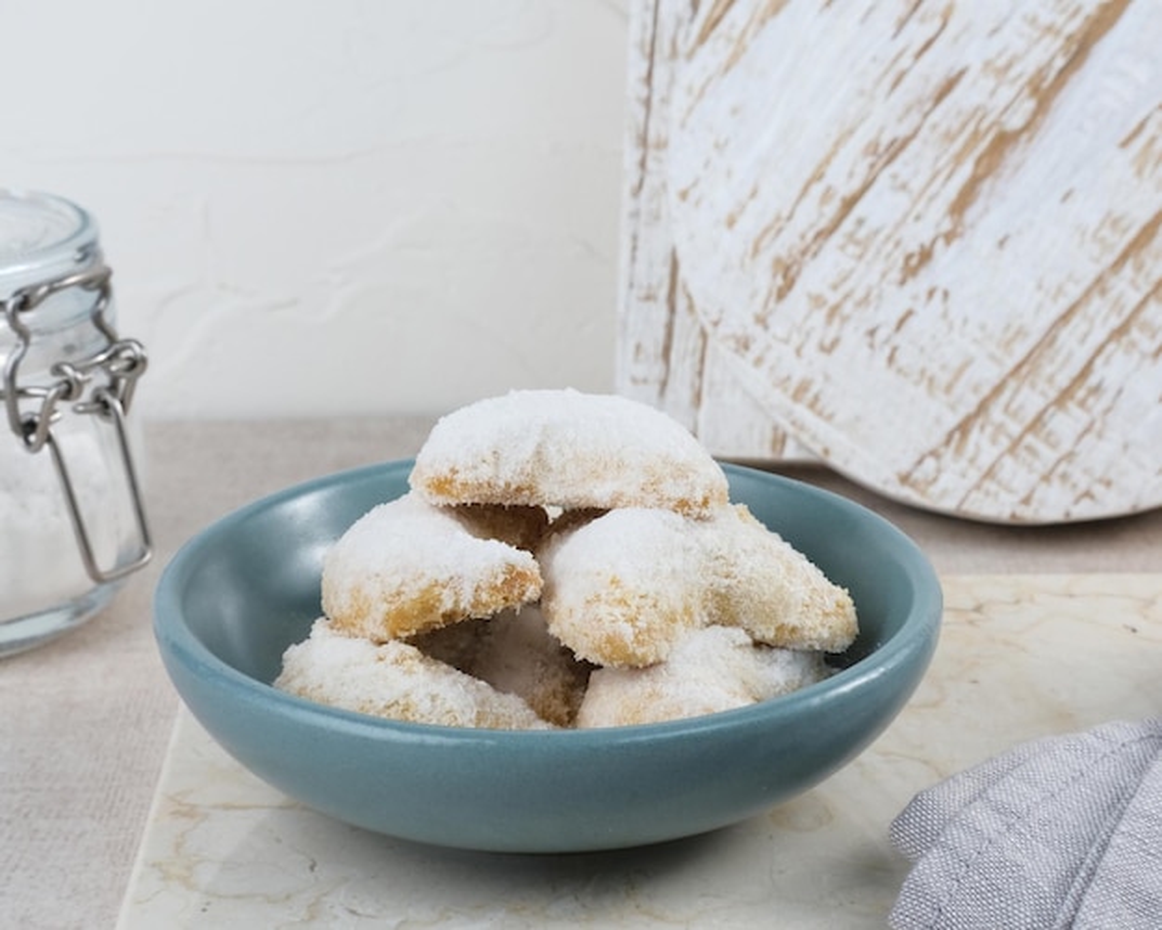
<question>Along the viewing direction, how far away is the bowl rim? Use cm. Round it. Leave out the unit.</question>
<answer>47</answer>
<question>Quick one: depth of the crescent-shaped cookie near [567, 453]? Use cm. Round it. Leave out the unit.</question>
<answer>53</answer>
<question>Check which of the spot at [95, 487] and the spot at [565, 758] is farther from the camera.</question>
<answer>spot at [95, 487]</answer>
